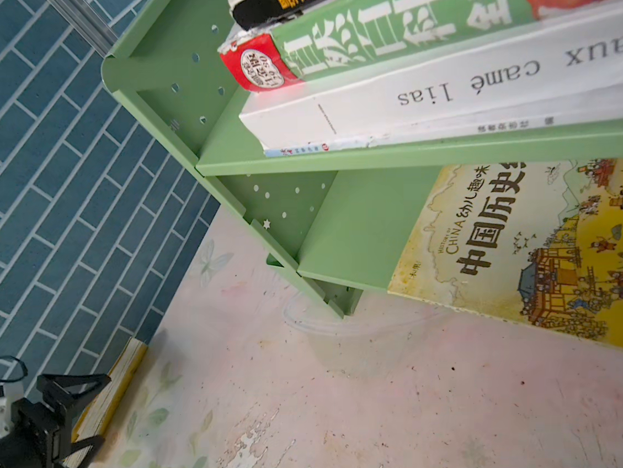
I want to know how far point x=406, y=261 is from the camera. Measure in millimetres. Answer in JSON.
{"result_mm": 322}

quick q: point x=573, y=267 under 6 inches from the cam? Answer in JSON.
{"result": false}

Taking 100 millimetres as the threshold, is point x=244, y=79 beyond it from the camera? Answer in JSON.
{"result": true}

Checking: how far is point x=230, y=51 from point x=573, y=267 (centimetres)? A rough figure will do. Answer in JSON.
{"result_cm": 24}

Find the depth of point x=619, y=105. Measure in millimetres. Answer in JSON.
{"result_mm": 128}

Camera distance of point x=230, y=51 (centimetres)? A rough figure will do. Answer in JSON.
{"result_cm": 20}

